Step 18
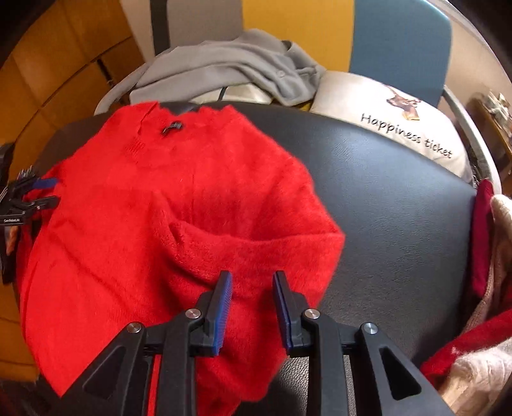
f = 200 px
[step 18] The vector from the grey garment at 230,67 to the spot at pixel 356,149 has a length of 17.5 inches.
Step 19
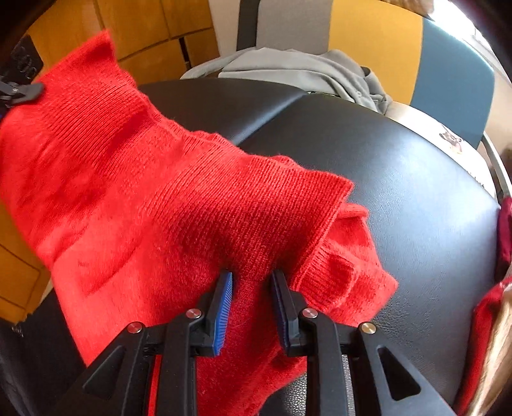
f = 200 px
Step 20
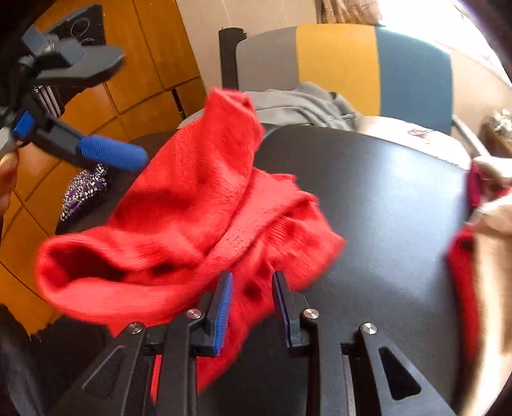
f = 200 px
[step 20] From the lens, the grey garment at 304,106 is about 25.1 inches away.
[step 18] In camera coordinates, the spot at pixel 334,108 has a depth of 15.2 inches.
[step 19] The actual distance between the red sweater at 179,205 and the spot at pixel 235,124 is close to 8.0 inches.
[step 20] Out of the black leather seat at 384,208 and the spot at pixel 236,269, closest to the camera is the spot at pixel 236,269.
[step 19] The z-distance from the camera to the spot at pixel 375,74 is 19.2 inches.
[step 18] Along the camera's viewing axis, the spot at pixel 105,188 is 7.6 inches out.
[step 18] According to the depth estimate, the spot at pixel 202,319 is 3.0 inches from the camera.
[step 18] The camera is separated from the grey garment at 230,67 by 16.3 inches.
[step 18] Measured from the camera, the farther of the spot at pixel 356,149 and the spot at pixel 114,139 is the spot at pixel 114,139.
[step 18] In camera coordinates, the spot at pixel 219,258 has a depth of 5.5 inches.
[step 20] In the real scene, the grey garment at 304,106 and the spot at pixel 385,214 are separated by 24.0 inches, point to point.
